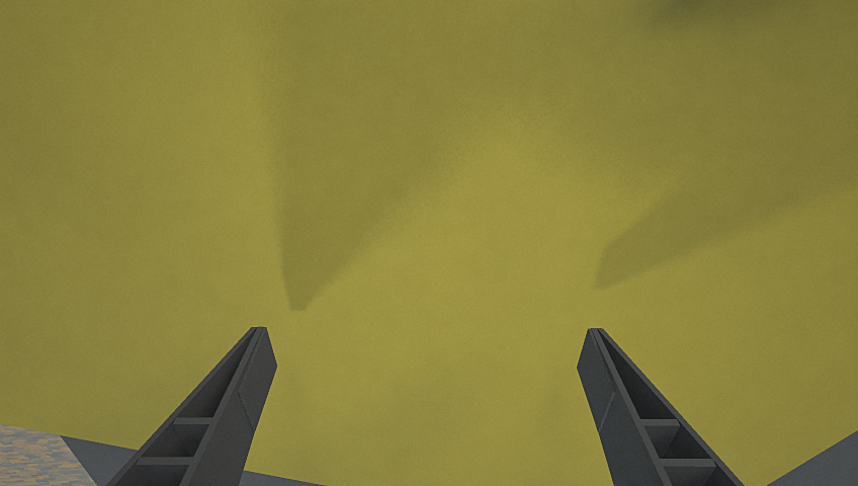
For the spot at pixel (72, 376), what's the left/right correction for the gripper? Answer in a sentence. It comes to 11.3 cm left.
Operator check: the spot at pixel (710, 148) left or right of TCP? Tell me briefly. The spot at pixel (710, 148)? right.
Please say whether the spot at pixel (99, 92) lies to the right of the robot's hand. Yes or no? No.
How far ahead of the fingertips, in the direction they point, is the spot at pixel (72, 376)? Answer in a sentence. I'd say 0.9 cm.
How far must I push the gripper forward so the fingertips line up with the spot at pixel (99, 92)? Answer in a sentence. It's 1.4 cm.
How far ahead along the tool axis is the spot at pixel (710, 148) from the TCP? Tell me briefly. 2.4 cm or so.
